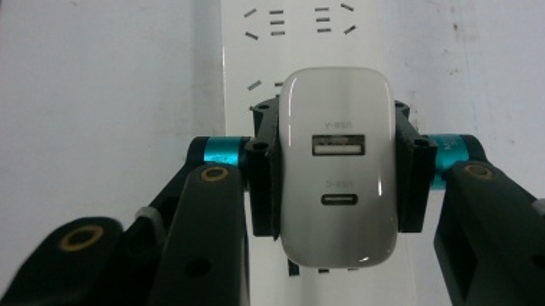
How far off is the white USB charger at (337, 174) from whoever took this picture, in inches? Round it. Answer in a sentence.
The white USB charger at (337, 174) has a depth from the camera of 4 inches.
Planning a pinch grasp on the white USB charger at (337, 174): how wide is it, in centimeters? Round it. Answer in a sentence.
The physical width of the white USB charger at (337, 174) comes out to 3 centimeters.
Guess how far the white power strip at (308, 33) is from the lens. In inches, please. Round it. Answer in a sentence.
The camera is separated from the white power strip at (308, 33) by 7 inches.
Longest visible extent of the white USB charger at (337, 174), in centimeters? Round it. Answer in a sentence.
The estimated length of the white USB charger at (337, 174) is 6 centimeters.
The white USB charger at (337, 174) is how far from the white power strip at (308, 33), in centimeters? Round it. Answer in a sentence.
distance from the white power strip at (308, 33) to the white USB charger at (337, 174) is roughly 10 centimeters
